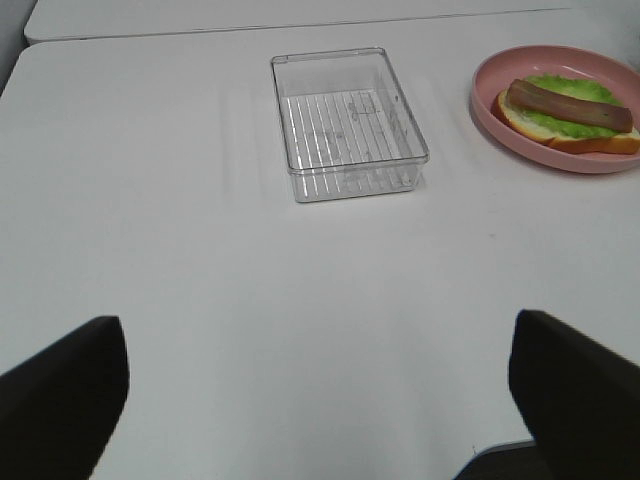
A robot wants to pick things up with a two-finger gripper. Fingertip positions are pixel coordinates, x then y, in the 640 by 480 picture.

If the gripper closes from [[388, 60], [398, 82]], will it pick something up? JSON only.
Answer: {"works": false, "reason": "slips"}

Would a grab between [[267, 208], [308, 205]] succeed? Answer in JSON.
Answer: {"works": false, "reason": "slips"}

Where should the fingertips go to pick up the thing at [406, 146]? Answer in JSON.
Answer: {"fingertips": [[270, 139], [296, 137]]}

